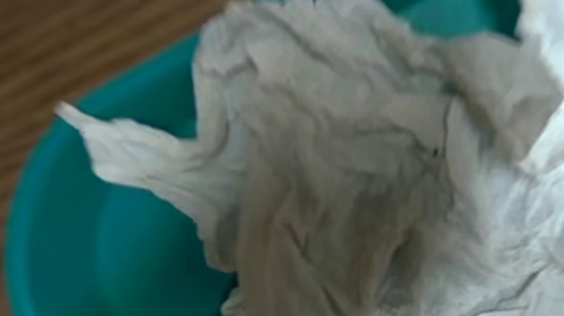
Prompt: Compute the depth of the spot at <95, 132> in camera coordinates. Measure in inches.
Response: 5.3 inches

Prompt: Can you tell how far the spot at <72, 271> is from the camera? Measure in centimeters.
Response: 14.9 centimeters

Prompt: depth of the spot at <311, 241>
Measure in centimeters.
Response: 13.0 centimeters

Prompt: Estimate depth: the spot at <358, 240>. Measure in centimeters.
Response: 12.7 centimeters

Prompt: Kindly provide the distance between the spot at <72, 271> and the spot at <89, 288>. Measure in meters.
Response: 0.006 meters

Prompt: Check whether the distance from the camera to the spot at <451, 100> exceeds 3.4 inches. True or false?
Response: true

